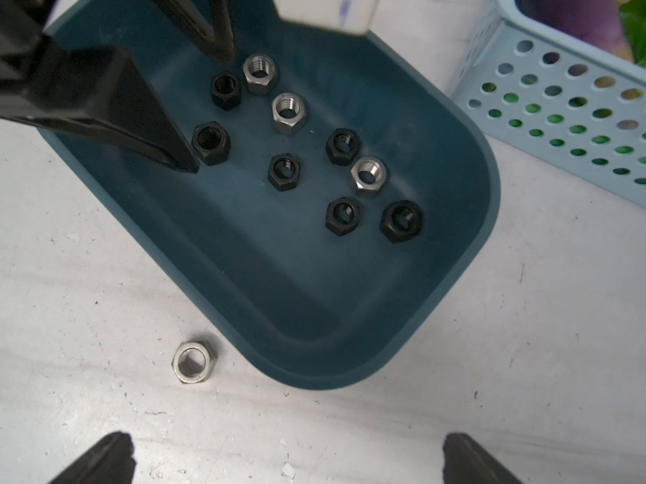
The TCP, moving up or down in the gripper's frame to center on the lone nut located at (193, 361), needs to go 2.2 in down.
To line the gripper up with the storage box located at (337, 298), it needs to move 1.2 in right.
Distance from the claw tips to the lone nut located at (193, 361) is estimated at 5.1 in.
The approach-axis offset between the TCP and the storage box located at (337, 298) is 4.9 in.
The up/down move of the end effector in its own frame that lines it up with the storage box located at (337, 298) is 1.0 in down.
